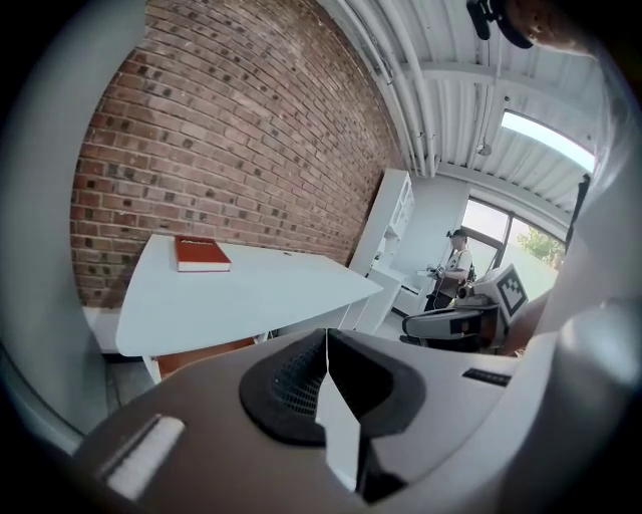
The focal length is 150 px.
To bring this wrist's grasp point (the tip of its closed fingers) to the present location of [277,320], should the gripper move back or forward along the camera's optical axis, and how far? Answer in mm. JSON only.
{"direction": "forward", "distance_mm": 245}

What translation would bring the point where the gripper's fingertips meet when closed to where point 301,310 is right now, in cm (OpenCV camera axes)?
(-8.2, 12.3, 33.0)

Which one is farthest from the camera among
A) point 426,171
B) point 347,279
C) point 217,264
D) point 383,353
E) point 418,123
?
point 426,171

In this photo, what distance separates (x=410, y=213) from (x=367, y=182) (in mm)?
1296

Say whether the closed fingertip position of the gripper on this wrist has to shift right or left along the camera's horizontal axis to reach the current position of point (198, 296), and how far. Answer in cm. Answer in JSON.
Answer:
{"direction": "left", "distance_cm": 32.3}

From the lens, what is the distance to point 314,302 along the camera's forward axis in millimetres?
515

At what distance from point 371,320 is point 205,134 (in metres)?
2.062

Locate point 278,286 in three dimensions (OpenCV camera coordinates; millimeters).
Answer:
(-171, 124, 529)

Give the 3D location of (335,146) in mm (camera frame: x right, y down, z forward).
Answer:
(74, -819, 1036)

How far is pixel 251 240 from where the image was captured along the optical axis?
0.851m

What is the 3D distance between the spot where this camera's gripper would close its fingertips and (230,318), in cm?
30.4

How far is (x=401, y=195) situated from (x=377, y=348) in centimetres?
189.6

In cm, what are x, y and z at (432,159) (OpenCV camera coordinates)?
(163.1, -142.3, 182.9)

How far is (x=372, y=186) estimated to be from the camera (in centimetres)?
168.2

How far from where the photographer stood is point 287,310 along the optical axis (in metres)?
0.413

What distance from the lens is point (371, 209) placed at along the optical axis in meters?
1.875

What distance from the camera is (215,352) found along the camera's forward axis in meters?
0.320

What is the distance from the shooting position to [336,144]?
103.4 centimetres

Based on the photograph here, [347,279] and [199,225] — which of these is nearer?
[199,225]

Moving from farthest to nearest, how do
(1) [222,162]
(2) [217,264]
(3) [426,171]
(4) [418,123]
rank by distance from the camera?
(3) [426,171] > (4) [418,123] > (1) [222,162] > (2) [217,264]

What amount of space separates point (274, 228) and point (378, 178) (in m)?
1.464

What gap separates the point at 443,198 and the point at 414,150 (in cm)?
105.3

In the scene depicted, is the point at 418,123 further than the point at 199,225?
Yes

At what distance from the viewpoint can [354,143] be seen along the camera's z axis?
1169 millimetres

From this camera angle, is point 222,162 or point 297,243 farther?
point 297,243

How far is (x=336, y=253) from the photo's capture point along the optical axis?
64.27 inches

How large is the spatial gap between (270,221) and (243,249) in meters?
0.251
